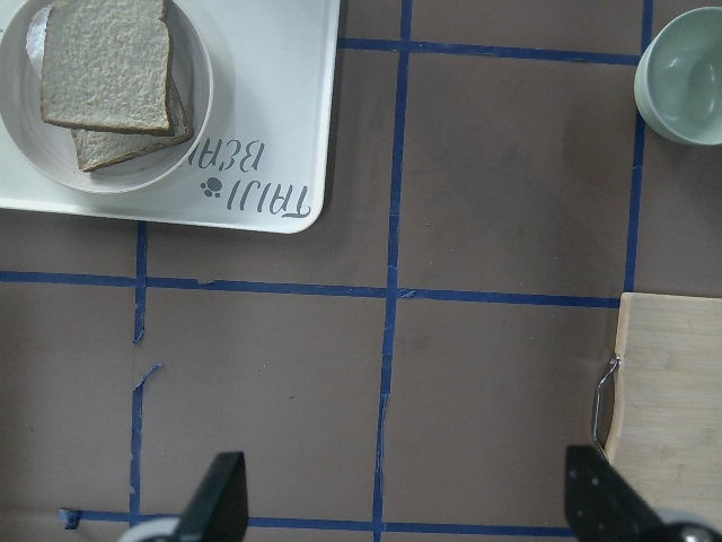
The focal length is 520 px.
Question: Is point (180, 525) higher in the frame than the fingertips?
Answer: no

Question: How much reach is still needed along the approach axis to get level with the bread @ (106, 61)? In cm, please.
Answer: ~32.1 centimeters

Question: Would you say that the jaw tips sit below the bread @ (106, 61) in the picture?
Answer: yes

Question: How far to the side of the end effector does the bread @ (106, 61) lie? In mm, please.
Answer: 237 millimeters left

